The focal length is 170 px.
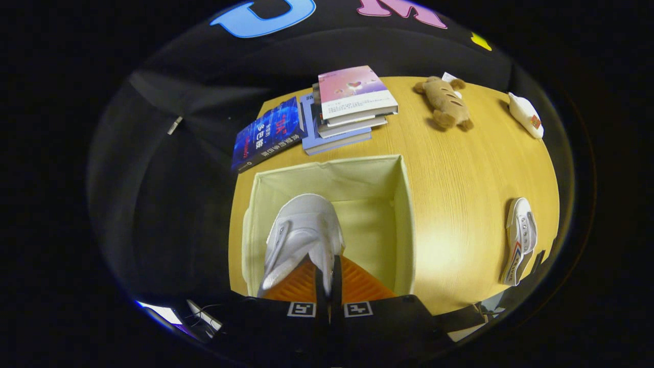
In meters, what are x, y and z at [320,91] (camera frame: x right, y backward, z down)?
(-0.028, -0.345, -0.282)

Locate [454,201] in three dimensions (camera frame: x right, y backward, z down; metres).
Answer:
(0.251, -0.273, 0.024)

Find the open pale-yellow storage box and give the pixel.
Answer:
(403, 204)

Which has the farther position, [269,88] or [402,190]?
[269,88]

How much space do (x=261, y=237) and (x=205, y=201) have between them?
63.8 centimetres

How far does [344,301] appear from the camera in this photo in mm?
71

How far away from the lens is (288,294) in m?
0.077

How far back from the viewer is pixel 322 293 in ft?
0.260

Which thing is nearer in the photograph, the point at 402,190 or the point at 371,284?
the point at 371,284

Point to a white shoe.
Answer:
[302, 232]

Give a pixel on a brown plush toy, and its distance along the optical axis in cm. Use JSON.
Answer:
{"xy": [446, 103], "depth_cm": 27.3}

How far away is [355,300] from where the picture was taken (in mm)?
72

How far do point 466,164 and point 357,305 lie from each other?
0.386m

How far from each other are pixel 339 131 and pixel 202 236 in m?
0.754

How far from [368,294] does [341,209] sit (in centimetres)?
26.0

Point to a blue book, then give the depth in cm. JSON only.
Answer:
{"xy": [268, 134], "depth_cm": 39.2}

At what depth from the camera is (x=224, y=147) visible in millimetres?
694

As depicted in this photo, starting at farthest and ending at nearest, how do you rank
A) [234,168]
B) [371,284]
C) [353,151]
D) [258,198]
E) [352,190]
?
[234,168] → [353,151] → [352,190] → [258,198] → [371,284]

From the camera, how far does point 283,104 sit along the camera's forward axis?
407mm

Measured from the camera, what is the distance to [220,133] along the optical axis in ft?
2.103

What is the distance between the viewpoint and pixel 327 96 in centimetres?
32.6
